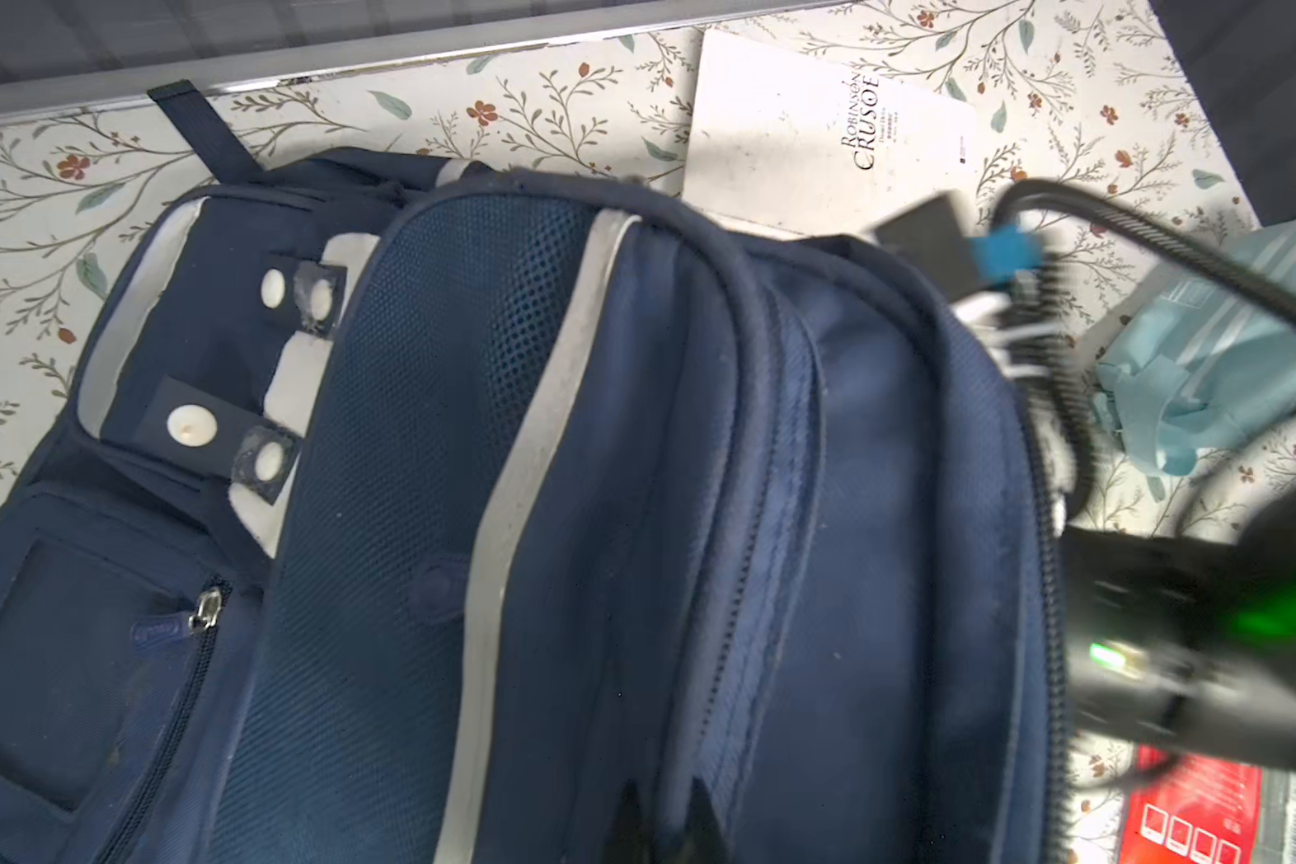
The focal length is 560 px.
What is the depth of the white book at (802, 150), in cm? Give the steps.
Real size ≈ 19.0 cm
Endpoints: (692, 119), (945, 190)
Size in pixels = sqrt((945 - 692)^2 + (190 - 119)^2) = 263 px
Depth = focal length * real size / size in pixels = 560 * 19.0 / 263 = 40.5 cm
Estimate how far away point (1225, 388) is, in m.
0.359
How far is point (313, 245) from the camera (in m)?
0.270
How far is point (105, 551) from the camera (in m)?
0.251
